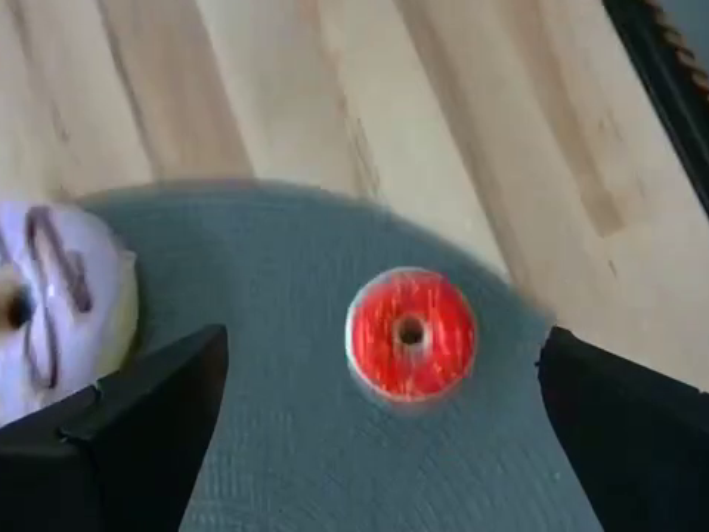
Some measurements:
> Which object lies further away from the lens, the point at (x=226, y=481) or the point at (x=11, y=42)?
point at (x=11, y=42)
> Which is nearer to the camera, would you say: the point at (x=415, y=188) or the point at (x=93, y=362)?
point at (x=93, y=362)
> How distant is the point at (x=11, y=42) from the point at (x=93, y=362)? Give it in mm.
169
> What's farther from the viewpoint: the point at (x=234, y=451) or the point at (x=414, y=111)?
point at (x=414, y=111)
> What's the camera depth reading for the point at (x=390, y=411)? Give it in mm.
191
